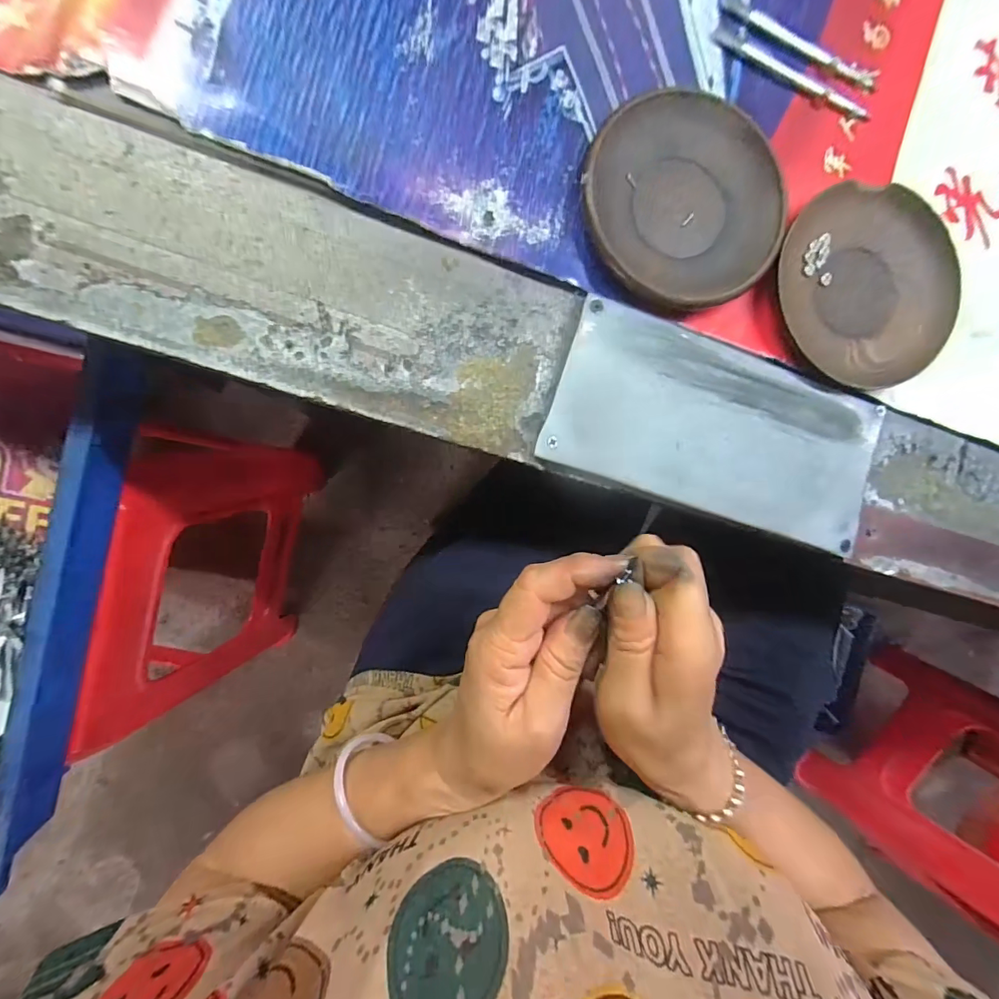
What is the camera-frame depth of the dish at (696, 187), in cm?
25.3
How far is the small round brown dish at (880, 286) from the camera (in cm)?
27.2
